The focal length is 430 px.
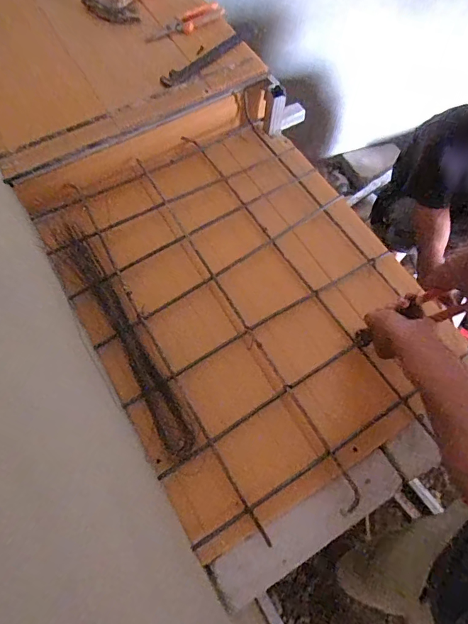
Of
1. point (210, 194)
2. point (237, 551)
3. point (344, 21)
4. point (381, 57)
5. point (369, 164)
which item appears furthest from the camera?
point (369, 164)

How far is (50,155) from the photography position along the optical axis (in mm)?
761

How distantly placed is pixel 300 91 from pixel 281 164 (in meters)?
0.982

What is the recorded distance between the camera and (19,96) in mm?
779

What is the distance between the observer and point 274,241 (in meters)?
0.777

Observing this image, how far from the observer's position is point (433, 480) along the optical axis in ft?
2.078

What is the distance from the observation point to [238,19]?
1365 millimetres

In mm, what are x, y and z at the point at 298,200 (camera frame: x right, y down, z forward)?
(124, -217, 826)

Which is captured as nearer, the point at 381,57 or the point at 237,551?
the point at 237,551

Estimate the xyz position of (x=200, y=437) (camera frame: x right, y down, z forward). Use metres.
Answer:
(-0.050, 0.185, 0.631)

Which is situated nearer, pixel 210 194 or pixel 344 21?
pixel 210 194

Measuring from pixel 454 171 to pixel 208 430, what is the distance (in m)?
1.045

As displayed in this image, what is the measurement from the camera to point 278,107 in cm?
87.6

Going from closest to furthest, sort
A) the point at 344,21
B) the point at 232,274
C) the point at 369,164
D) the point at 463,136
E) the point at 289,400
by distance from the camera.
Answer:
the point at 289,400, the point at 232,274, the point at 463,136, the point at 344,21, the point at 369,164

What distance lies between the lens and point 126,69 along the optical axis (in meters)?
0.872

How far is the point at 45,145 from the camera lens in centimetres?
75.8

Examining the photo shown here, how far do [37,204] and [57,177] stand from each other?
0.064 metres

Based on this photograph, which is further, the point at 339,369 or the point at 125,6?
the point at 125,6

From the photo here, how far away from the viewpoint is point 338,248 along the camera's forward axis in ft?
2.542

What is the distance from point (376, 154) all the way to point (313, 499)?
1641 millimetres

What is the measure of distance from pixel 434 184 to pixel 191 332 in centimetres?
95.1

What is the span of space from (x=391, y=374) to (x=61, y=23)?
0.991 meters

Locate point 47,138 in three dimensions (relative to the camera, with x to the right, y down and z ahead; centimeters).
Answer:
(-33.3, -30.9, 76.0)
